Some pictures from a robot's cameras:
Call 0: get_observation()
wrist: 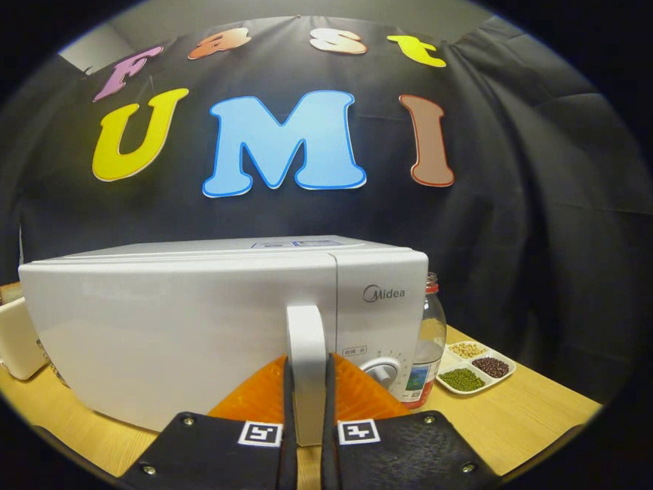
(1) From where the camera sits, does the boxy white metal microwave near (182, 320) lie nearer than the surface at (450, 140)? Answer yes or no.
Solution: Yes
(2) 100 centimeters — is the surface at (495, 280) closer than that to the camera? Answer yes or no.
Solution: Yes
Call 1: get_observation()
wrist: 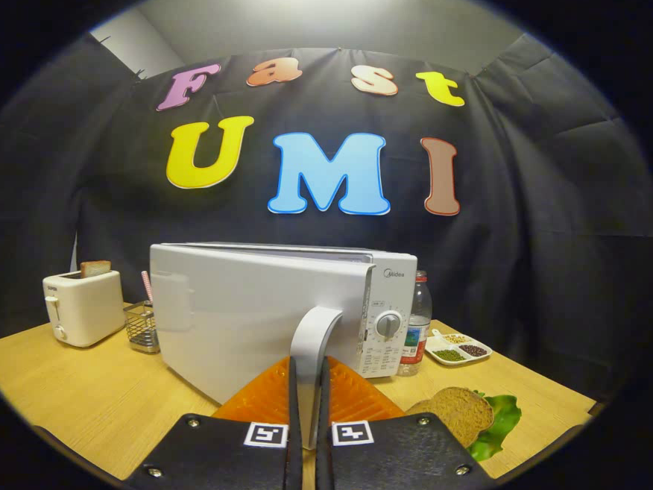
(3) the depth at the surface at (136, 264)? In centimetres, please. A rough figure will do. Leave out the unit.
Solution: 65
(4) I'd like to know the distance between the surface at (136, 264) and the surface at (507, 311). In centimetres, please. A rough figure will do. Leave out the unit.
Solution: 131
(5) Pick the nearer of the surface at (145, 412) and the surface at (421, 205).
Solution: surface at (145, 412)
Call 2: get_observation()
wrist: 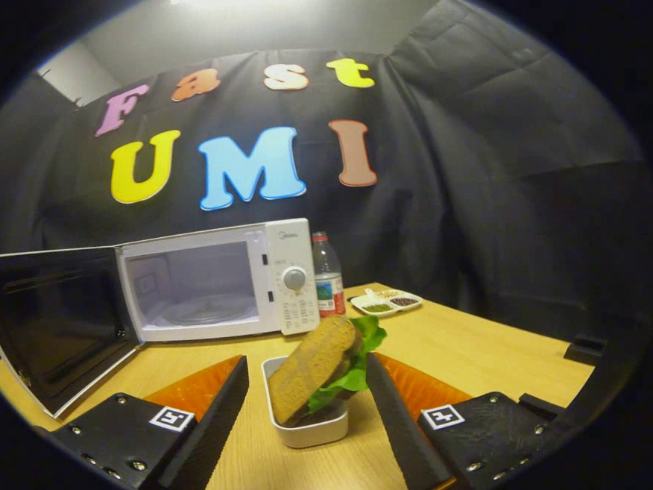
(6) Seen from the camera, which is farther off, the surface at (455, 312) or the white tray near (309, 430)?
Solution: surface at (455, 312)
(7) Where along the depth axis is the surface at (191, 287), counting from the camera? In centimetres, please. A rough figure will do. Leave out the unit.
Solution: 44
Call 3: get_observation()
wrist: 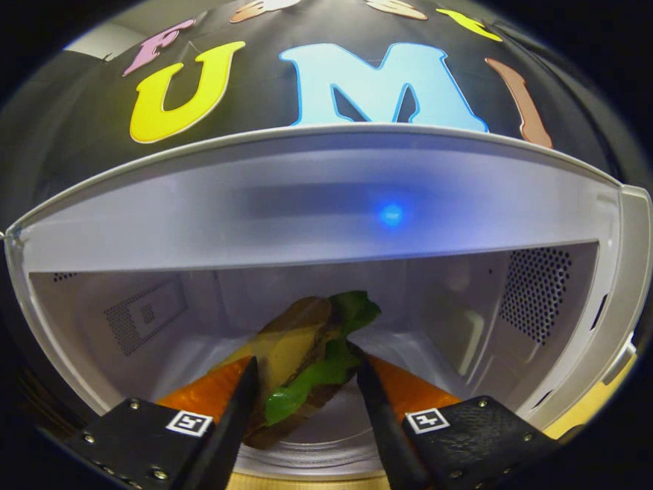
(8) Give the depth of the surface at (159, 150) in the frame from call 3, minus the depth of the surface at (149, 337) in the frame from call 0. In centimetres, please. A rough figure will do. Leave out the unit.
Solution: 25
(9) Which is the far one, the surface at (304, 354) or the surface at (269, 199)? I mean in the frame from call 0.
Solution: surface at (269, 199)
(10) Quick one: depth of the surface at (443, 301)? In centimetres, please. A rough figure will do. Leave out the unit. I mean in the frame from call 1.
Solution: 71
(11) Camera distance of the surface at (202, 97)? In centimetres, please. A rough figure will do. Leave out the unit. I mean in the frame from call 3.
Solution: 36
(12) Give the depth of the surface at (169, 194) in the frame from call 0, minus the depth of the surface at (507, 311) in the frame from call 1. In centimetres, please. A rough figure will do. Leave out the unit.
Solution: -21
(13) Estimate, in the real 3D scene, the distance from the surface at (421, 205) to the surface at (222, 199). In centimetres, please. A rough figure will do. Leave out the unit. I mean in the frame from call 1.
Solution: 60
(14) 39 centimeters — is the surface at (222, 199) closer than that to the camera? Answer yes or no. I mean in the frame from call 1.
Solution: No
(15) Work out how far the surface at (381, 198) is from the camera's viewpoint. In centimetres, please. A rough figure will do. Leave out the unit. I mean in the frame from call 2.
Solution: 84
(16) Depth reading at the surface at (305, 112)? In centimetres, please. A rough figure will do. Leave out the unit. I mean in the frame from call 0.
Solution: 48
